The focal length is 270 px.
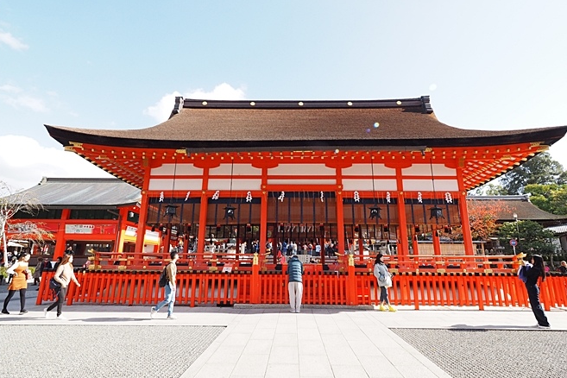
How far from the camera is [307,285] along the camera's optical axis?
313 inches

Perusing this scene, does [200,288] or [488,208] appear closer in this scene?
[200,288]

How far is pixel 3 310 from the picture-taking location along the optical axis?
23.0 ft

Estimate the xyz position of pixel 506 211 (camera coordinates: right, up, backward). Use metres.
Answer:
(21.34, -2.17, -25.29)

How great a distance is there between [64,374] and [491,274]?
32.7 feet

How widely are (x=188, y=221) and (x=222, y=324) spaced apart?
16.4 ft

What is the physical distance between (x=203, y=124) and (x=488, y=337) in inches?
452

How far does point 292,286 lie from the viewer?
713cm

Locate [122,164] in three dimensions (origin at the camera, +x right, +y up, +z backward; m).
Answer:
(-6.31, 0.97, -10.65)

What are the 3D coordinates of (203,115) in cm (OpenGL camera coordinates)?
(-396, 366, -1335)

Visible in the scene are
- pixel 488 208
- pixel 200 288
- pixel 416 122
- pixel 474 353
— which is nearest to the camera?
pixel 474 353

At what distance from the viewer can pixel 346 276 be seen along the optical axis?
311 inches

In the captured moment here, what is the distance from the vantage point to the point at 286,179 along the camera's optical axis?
10089mm

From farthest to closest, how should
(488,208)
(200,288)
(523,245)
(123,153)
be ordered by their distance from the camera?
(488,208) > (523,245) > (123,153) > (200,288)

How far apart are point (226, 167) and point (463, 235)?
350 inches

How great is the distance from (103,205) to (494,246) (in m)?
31.7

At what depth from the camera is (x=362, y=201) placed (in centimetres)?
981

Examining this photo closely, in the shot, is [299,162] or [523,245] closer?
[299,162]

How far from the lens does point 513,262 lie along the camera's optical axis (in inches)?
316

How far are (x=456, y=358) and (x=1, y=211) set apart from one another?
22497mm

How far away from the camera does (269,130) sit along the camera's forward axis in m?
10.6

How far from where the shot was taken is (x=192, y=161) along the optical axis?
10.3m

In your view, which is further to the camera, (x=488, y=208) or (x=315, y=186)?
(x=488, y=208)
